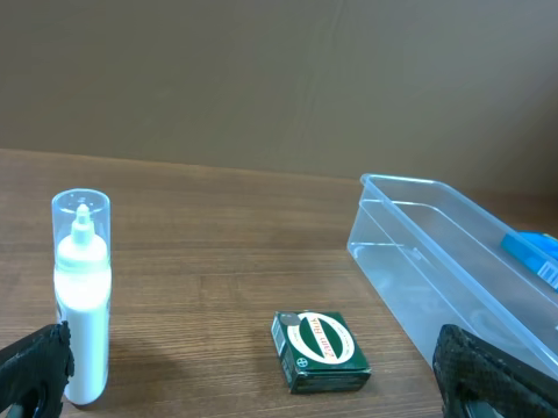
Compare the depth of the spot at pixel (31, 400) and the spot at pixel (414, 343). Which is farther?
spot at pixel (414, 343)

how much farther is the spot at pixel (297, 137) compared to the spot at pixel (410, 191)
In inches, please. Just the number.
6.0

Find the distance between the spot at pixel (56, 238) and the camera. In inches, please. Just the number.
7.6

What's the depth of the spot at pixel (417, 74) in this frame in inches? Just the number.
25.0

Measure the spot at pixel (31, 400) to the spot at pixel (410, 191), straight line. In inches, please. Just the number.
18.5

